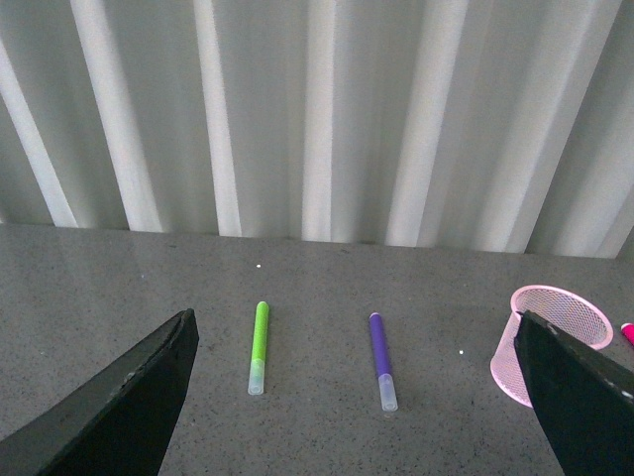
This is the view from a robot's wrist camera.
What's the camera depth reading for the green marker seen at column 259, row 342 (inches)? Digits only.
Answer: 18.1
What's the camera depth reading for the purple pen seen at column 381, row 361 (inches)? Digits only.
Answer: 17.6
What's the sideways correction so the jaws line up with the purple pen seen at column 381, row 361 (inches)?
Answer: 2.6 to the right
Which way, and how far, should the hand shift sideways to be centered on the green marker seen at column 259, row 342 (inches)?
Answer: 3.0 to the left
To aim at the purple pen seen at column 381, row 361, must I shift up or down in what my camera sees?
Answer: down
